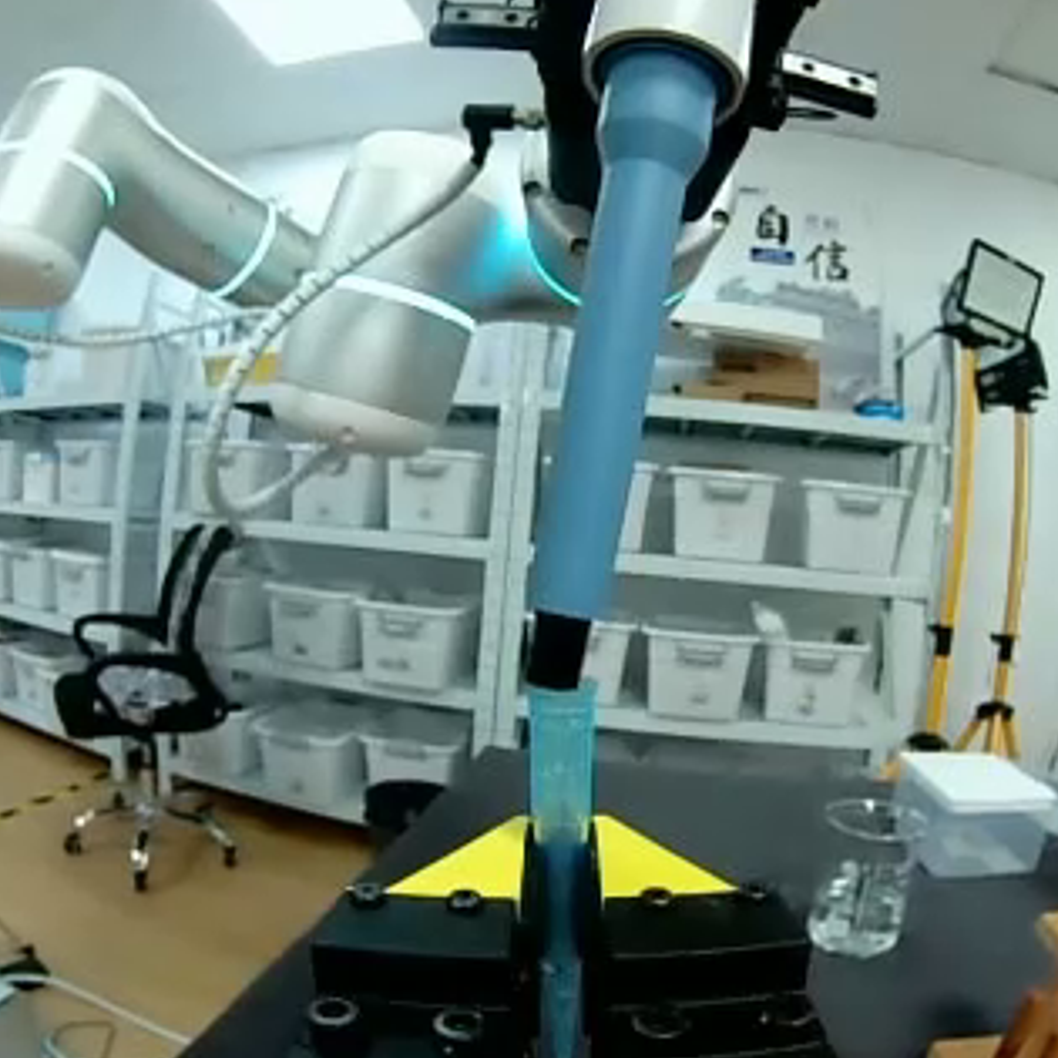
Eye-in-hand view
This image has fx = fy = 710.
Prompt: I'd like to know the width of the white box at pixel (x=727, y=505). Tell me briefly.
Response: The white box at pixel (x=727, y=505): about 24 cm.

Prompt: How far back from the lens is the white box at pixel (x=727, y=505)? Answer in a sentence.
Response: The white box at pixel (x=727, y=505) sits about 180 cm away.

